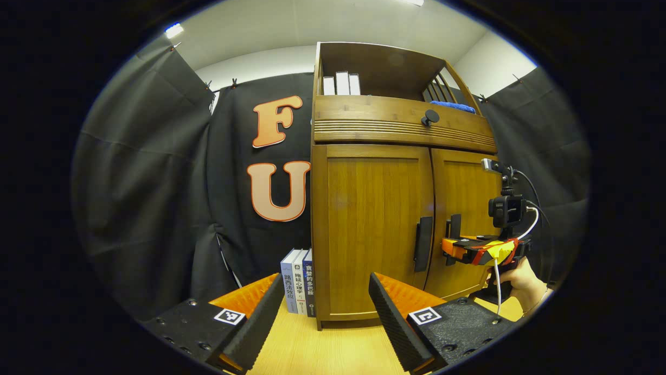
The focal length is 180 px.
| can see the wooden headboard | no |
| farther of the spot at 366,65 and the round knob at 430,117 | the spot at 366,65 |
